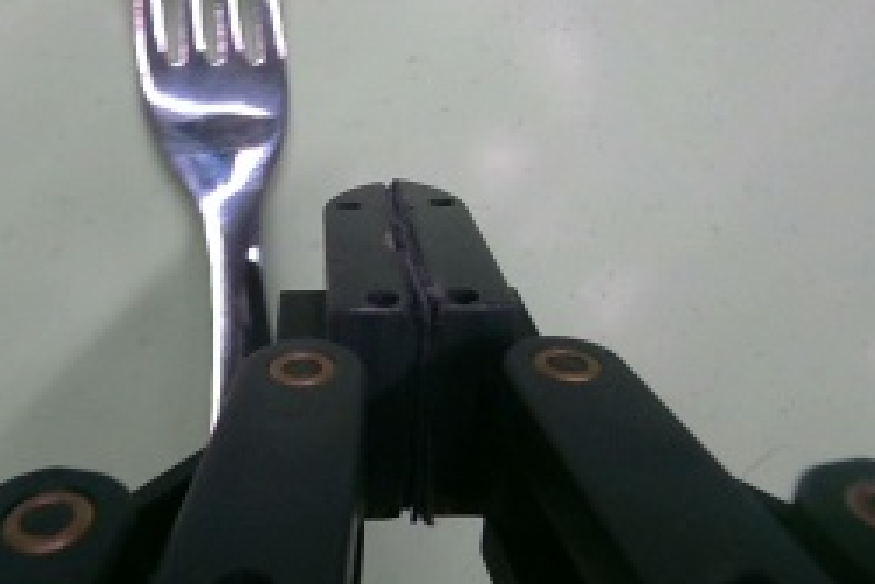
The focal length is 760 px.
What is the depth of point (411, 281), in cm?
8.8
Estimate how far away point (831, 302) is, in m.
0.15
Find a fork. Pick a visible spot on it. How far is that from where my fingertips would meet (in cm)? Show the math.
Where the fingertips would meet: at (404, 293), depth ≈ 11.2 cm
Fork: at (208, 26), depth ≈ 12.9 cm
Forward = object depth - fingertip depth = 12.9 - 11.2 = 1.7 cm
Right of the fingertips ≈ -3.2 cm
Down from the fingertips ≈ -4.5 cm
Straight-line distance = √(forward² + right² + down²) = √(1.7² + (-3.2)² + (-4.5)²) = 5.8 cm
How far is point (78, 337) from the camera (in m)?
0.12
